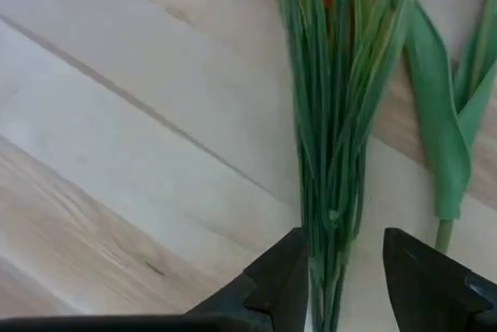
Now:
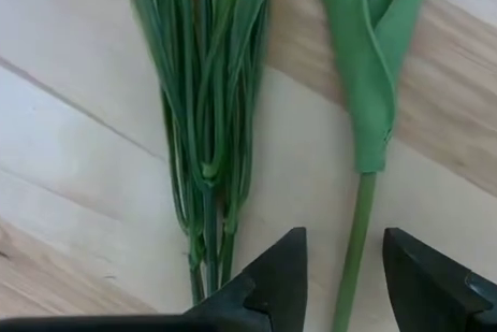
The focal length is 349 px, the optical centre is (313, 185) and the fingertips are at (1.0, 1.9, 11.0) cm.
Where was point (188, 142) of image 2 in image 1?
[320, 192]
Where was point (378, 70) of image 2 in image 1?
[461, 145]
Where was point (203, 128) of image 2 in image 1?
[332, 183]
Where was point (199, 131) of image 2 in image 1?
[328, 185]
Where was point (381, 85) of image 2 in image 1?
[461, 154]
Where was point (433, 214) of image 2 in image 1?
out of view
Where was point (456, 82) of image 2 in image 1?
out of view
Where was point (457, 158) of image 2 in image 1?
out of view
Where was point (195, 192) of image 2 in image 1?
[321, 230]
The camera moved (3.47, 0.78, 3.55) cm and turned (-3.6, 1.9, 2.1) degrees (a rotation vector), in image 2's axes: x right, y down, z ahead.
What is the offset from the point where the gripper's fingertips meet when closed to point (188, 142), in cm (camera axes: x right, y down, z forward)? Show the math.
Match in image 1: (320, 192)
Lens distortion: small
Corrected for the turn = (320, 192) rotated by (3.6, -1.9, -2.1) degrees = (308, 170)
Disparity in x = 308 − 188 = 120 px
Pixels from centre = 308 − 313 = -5 px
Depth = (focal length × move right − pixels from centre × move ahead) ÷ disparity = (349 × 3.47 − (-5) × 3.55) ÷ 120 = (1211.03 − (-17.75)) ÷ 120 = 1228.78 ÷ 120 = 10.2 cm
Right of the camera = (x − centre x) × depth ÷ focal length = (188 − 313) × 10.2 ÷ 349 = -3.7 cm
Down from the camera = (y − centre y) × depth ÷ focal length = (142 − 185) × 10.2 ÷ 349 = -1.3 cm
Offset = (right, down, depth) − fingertips = (-3.7, -1.3, 10.2) − (1.0, 1.9, 11.0) = (-4.7, -3.2, -0.8) cm
Between the fingers? no
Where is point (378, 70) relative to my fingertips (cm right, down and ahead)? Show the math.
Match in image 1: (461, 145)
Lens distortion: small
Corrected for the turn = (461, 145) rotated by (3.6, -1.9, -2.1) degrees = (447, 118)
Disparity in x = 447 − 378 = 69 px
Pixels from centre = 447 − 313 = 134 px
Depth = (focal length × move right − pixels from centre × move ahead) ÷ disparity = (349 × 3.47 − 134 × 3.55) ÷ 69 = (1211.03 − 475.7) ÷ 69 = 735.33 ÷ 69 = 10.7 cm
Right of the camera = (x − centre x) × depth ÷ focal length = (378 − 313) × 10.7 ÷ 349 = 2.0 cm
Down from the camera = (y − centre y) × depth ÷ focal length = (70 − 185) × 10.7 ÷ 349 = -3.5 cm
Offset = (right, down, depth) − fingertips = (2.0, -3.5, 10.7) − (1.0, 1.9, 11.0) = (1.0, -5.4, -0.3) cm
Between the fingers? no
